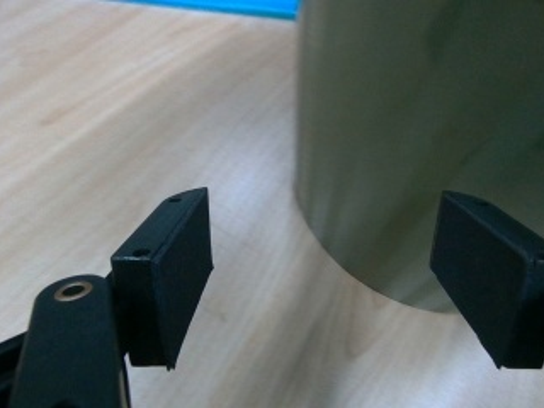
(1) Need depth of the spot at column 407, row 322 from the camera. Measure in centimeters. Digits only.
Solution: 17.8
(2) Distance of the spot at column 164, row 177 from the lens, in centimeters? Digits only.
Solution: 21.7
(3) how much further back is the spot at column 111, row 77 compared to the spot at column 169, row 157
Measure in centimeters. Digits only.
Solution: 3.4
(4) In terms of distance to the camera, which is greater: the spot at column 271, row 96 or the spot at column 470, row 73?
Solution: spot at column 271, row 96
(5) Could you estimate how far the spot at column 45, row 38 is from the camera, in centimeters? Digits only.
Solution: 27.8
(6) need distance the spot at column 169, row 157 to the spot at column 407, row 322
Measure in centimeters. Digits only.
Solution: 16.1
